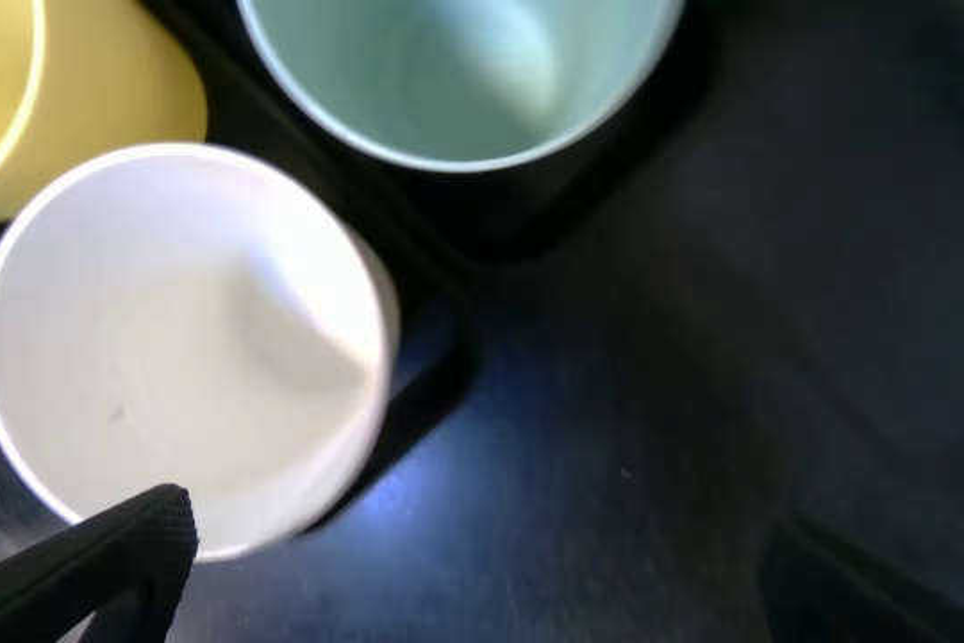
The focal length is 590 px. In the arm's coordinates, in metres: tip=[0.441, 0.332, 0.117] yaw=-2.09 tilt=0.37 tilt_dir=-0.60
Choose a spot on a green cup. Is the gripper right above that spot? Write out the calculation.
Green cup: pixel (456, 86)
Where the gripper would land: (470, 382)
Error right in the picture ≈ -0.007 m
Error up in the picture ≈ 0.094 m
Picture right, in the arm's axes = (cos(yaw), sin(yaw)) = (cos(-2.09), sin(-2.09)) = (-0.496, -0.868)
Picture up, in the arm's axes = (-sin(yaw), cos(yaw)) = (0.868, -0.496)
Move = error right * picture right + error up * picture up = -0.007 * (-0.496, -0.868) + 0.094 * (0.868, -0.496) = (0.085, -0.041) m
New position = tip + move = (0.441, 0.332) + (0.085, -0.041) = (0.526, 0.291) m
Distance to move = sqrt(0.085^2 + (-0.041)^2) = 0.094 m
Lined up (within 0.02 m)? 0.094 >= 0.02, so no
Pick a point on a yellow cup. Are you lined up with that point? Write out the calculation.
Yellow cup: pixel (52, 81)
Where the gripper would land: (470, 382)
Error right in the picture ≈ -0.077 m
Error up in the picture ≈ 0.071 m
Picture right, in the arm's axes = (cos(yaw), sin(yaw)) = (cos(-2.09), sin(-2.09)) = (-0.496, -0.868)
Picture up, in the arm's axes = (-sin(yaw), cos(yaw)) = (0.868, -0.496)
Move = error right * picture right + error up * picture up = -0.077 * (-0.496, -0.868) + 0.071 * (0.868, -0.496) = (0.100, 0.032) m
New position = tip + move = (0.441, 0.332) + (0.100, 0.032) = (0.541, 0.364) m
Distance to move = sqrt(0.100^2 + 0.032^2) = 0.105 m
Lined up (within 0.02 m)? 0.105 >= 0.02, so no
